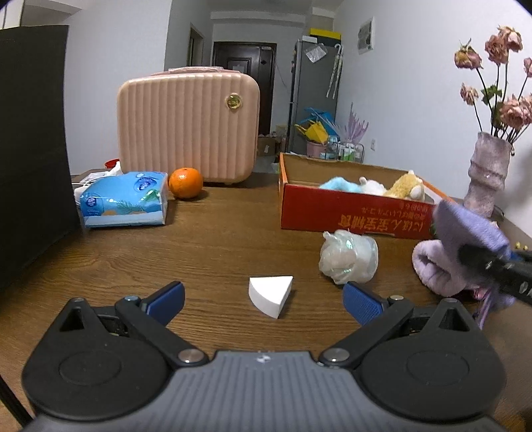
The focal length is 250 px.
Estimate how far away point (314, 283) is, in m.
0.26
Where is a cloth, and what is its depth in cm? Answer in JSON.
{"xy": [465, 226], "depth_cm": 15.0}
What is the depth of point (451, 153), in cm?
89.8
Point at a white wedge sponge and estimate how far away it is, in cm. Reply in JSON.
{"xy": [271, 294], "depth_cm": 21.7}
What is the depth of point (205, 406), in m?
0.04
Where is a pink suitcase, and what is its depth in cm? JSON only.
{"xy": [188, 126], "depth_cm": 44.4}
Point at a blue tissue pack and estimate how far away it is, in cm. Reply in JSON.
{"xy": [125, 199], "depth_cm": 31.4}
